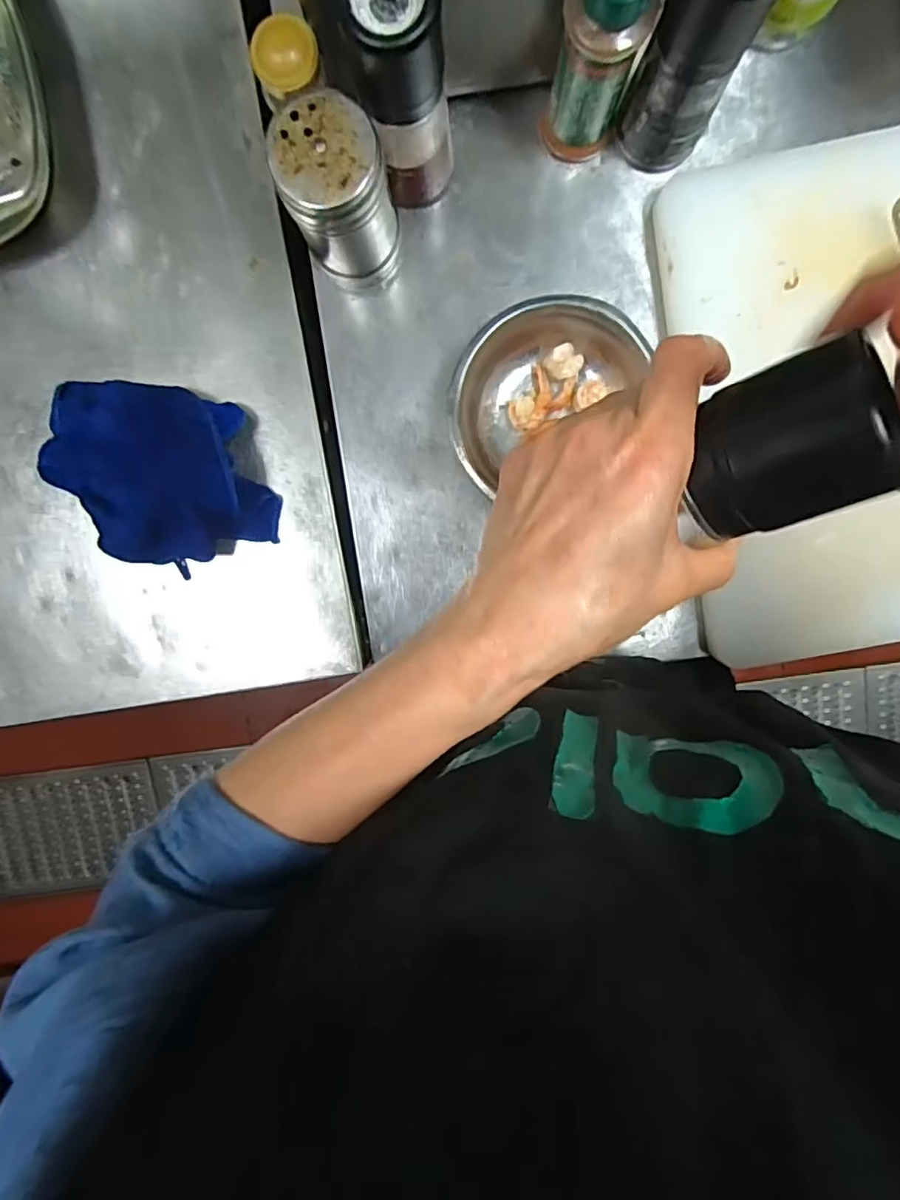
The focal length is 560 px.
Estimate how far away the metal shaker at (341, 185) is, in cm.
35.2
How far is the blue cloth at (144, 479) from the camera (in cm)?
38.6
